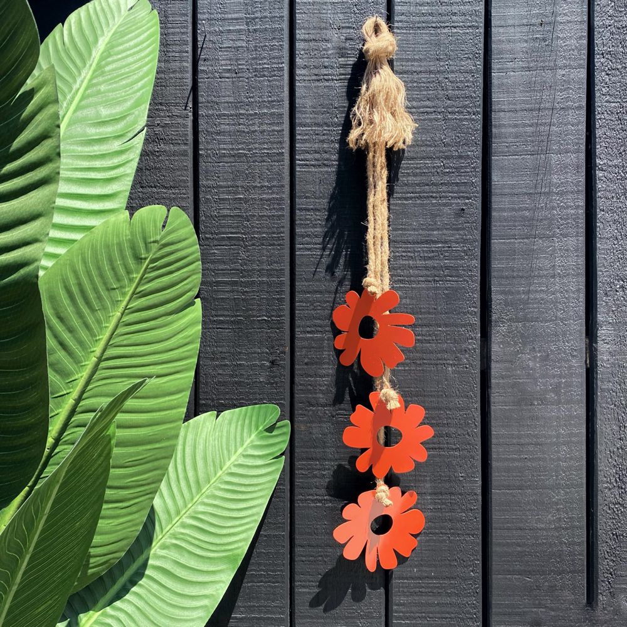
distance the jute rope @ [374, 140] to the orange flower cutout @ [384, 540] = 0.553 metres
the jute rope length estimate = 0.675 metres
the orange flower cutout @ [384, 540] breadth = 0.112 metres
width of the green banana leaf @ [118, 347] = 0.164 metres
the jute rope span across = 0.026 metres
